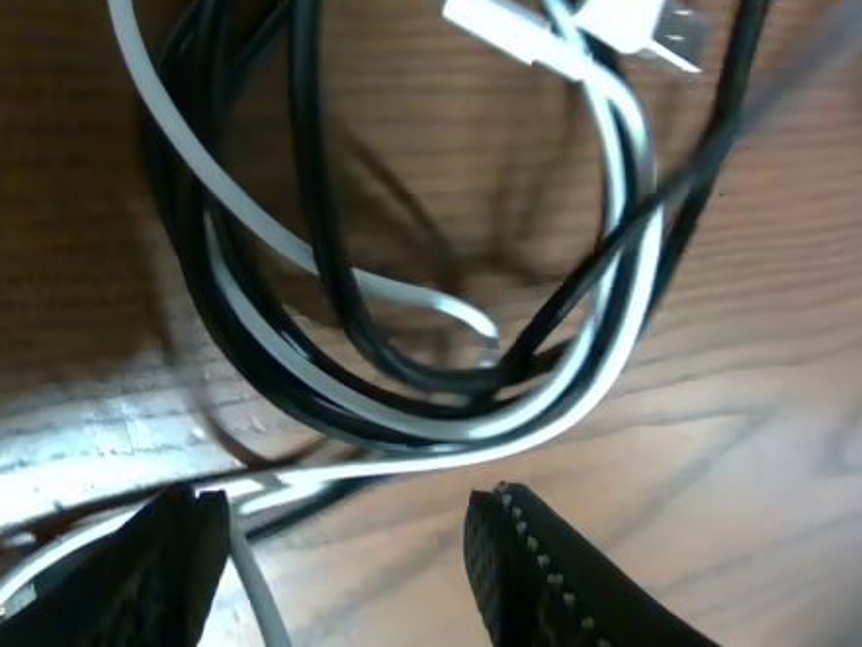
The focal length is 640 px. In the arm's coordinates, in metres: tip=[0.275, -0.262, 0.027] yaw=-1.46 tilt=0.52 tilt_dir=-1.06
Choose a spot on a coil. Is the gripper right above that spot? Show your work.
Coil: pixel (425, 237)
Going straight down, the gripper lands at: (257, 420)
Error right in the picture: about 0.038 m
Error up in the picture: about 0.035 m
Picture right, in the arm's axes = (cos(yaw), sin(yaw)) = (cos(-1.46), sin(-1.46)) = (0.111, -0.994)
Picture up, in the arm's axes = (-sin(yaw), cos(yaw)) = (0.994, 0.111)
Move = error right * picture right + error up * picture up = 0.038 * (0.111, -0.994) + 0.035 * (0.994, 0.111) = (0.039, -0.034) m
New position = tip + move = (0.275, -0.262) + (0.039, -0.034) = (0.314, -0.296) m
Distance to move = sqrt(0.039^2 + (-0.034)^2) = 0.052 m
Lined up (within 0.02 m)? 0.052 >= 0.02, so no
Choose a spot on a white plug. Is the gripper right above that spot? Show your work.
White plug: pixel (628, 4)
Going straight down, the gripper lands at: (257, 420)
Error right in the picture: about 0.074 m
Error up in the picture: about 0.081 m
Picture right, in the arm's axes = (cos(yaw), sin(yaw)) = (cos(-1.46), sin(-1.46)) = (0.111, -0.994)
Picture up, in the arm's axes = (-sin(yaw), cos(yaw)) = (0.994, 0.111)
Move = error right * picture right + error up * picture up = 0.074 * (0.111, -0.994) + 0.081 * (0.994, 0.111) = (0.089, -0.065) m
New position = tip + move = (0.275, -0.262) + (0.089, -0.065) = (0.364, -0.327) m
Distance to move = sqrt(0.089^2 + (-0.065)^2) = 0.110 m
Lined up (within 0.02 m)? 0.110 >= 0.02, so no
